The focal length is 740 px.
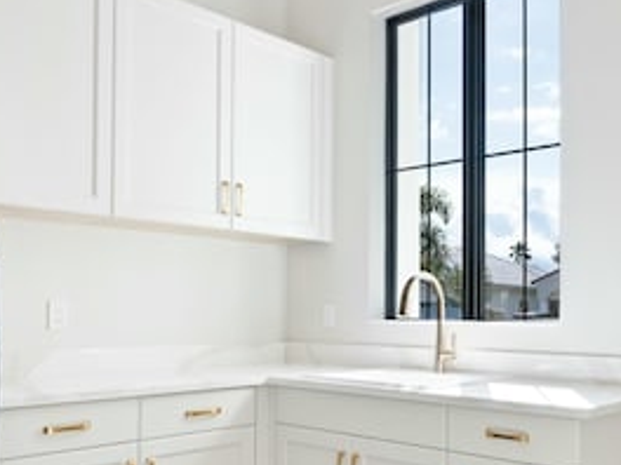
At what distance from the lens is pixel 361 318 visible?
10.7 feet

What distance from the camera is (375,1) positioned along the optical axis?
3.34 metres

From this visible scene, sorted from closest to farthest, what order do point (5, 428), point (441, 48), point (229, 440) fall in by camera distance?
point (5, 428)
point (229, 440)
point (441, 48)

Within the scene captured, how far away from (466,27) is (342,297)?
1269mm

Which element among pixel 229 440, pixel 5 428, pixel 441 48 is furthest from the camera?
pixel 441 48

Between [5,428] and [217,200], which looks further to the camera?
[217,200]

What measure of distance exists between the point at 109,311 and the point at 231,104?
94 cm

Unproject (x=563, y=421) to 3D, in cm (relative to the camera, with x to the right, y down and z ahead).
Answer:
(68, 51, 188)

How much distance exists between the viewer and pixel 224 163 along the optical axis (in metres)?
3.04

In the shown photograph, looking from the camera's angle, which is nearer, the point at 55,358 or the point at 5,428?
the point at 5,428

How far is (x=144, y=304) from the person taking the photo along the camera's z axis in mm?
3047

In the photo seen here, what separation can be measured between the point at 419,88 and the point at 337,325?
3.66 ft

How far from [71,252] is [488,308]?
5.24 feet

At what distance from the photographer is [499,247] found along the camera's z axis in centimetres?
291

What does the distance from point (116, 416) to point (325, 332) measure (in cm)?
124

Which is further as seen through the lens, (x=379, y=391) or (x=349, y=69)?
(x=349, y=69)

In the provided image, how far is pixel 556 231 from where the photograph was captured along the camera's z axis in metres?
2.70

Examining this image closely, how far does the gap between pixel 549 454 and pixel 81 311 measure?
1.79 meters

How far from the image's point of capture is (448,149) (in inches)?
124

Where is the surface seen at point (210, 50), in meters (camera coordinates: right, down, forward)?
(-0.37, -0.69, 3.02)

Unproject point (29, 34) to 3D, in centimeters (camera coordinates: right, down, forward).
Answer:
(-87, -61, 254)

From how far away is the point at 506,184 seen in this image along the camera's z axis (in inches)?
114

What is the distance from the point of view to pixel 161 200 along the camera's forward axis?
111 inches
